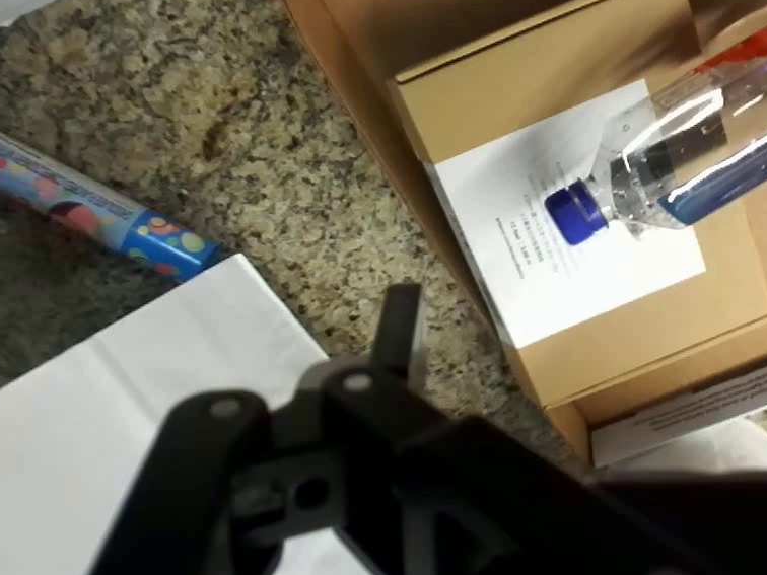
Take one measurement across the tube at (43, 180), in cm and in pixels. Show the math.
Actual size ≈ 3.3 cm
Edges: (30, 206), (54, 160)
Size in the image = √((54 - 30)² + (206 - 160)²) = 52 px
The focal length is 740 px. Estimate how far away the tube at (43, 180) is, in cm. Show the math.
Distance from the camera = focal length × actual size / size in the image = 740 × 3.3 / 52 = 47.0 cm
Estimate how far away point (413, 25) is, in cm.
44.1
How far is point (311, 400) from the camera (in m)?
0.118
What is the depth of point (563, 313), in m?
0.461
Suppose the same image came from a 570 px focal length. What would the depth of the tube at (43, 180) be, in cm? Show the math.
Distance from the camera = focal length × actual size / size in the image = 570 × 3.3 / 52 = 36.2 cm
